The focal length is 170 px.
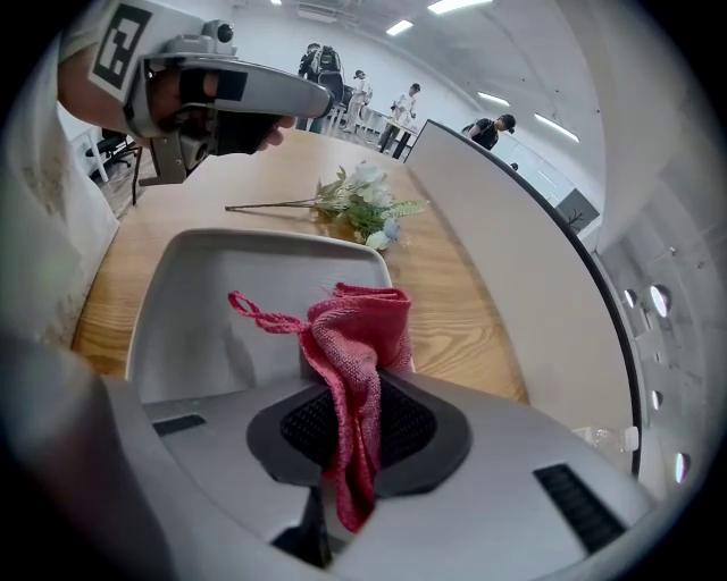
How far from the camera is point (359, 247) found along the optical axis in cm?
16.8

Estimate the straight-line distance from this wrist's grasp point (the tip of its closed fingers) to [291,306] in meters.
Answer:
0.06

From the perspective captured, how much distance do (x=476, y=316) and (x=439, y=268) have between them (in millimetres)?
134

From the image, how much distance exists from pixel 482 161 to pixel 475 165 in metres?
0.03

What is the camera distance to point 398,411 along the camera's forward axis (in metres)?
0.07

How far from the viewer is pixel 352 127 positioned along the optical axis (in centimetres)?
335.6

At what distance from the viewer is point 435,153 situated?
553 millimetres

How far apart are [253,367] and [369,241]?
23.1cm

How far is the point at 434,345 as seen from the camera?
0.826ft

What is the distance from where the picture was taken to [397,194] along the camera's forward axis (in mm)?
481

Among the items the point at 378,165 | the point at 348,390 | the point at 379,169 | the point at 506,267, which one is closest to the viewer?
the point at 348,390

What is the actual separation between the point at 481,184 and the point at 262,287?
1.961 feet

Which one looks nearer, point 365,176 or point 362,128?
point 365,176

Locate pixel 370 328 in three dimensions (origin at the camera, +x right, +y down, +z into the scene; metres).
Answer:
(0.003, 0.025, 0.100)

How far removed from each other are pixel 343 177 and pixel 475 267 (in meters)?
0.41

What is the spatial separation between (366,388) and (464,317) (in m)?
0.30

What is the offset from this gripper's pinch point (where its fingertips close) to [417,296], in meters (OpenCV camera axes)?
(0.098, -0.036, 0.184)

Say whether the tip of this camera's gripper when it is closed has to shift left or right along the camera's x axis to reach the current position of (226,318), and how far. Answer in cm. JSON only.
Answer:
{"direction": "left", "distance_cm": 8.5}

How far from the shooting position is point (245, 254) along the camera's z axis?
0.404ft

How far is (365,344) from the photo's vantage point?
9.9 centimetres

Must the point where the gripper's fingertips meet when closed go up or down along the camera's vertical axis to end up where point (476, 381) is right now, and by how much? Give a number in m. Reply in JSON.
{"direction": "down", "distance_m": 0.113}

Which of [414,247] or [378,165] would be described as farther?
[378,165]

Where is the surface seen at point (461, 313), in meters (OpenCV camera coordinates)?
(0.193, 0.054, 0.316)

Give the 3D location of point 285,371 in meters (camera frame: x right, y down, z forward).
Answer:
(-0.049, 0.053, 0.095)

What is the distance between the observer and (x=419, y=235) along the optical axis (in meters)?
0.40

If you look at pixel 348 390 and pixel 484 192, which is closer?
pixel 348 390

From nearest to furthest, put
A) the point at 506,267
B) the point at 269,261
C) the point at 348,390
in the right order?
the point at 348,390
the point at 269,261
the point at 506,267
